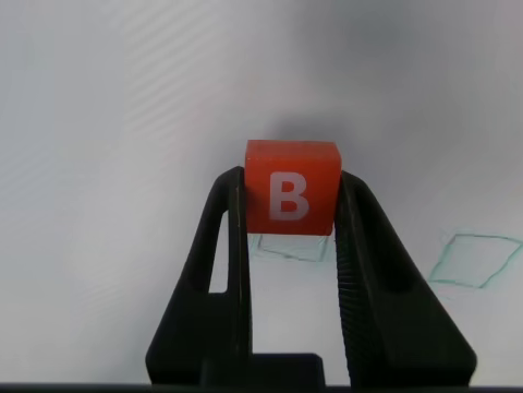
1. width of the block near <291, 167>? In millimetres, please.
The width of the block near <291, 167> is 29 mm.
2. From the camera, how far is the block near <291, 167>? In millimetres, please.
The block near <291, 167> appears at a camera distance of 109 mm.
